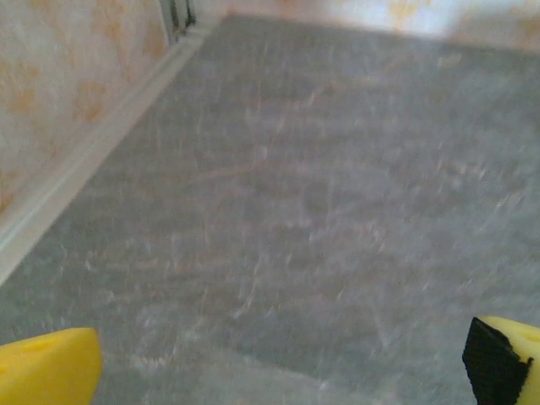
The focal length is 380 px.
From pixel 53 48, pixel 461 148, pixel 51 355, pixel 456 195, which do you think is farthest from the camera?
pixel 53 48

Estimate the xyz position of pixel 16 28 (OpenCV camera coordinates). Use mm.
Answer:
(-211, -145, 312)

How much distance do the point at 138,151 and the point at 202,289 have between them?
0.144m

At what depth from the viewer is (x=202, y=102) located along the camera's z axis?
35.7 centimetres

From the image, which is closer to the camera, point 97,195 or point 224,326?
point 224,326

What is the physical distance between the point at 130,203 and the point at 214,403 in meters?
0.154

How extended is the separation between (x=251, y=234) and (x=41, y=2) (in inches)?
11.08

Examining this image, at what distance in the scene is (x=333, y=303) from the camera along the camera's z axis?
224mm

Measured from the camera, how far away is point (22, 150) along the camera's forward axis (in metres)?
0.344

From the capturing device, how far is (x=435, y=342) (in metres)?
0.207

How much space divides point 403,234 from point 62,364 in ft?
0.725

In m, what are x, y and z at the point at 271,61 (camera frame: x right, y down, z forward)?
(0.002, -0.152, 0.402)

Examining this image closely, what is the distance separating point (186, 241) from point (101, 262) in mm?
56

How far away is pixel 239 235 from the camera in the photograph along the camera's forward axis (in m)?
0.258

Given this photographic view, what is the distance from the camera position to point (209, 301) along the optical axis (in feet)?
0.747

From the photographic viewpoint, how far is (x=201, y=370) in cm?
20.2

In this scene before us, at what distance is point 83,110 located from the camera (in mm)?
400

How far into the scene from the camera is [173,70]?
402 mm

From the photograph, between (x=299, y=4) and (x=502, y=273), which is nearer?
(x=502, y=273)

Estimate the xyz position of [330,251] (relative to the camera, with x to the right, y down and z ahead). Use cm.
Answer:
(4.0, 3.2, 24.8)

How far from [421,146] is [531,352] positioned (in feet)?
0.884

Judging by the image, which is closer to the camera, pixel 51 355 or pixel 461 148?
pixel 51 355

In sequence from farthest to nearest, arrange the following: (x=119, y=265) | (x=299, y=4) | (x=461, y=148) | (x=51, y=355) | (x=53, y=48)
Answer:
(x=299, y=4)
(x=53, y=48)
(x=461, y=148)
(x=119, y=265)
(x=51, y=355)
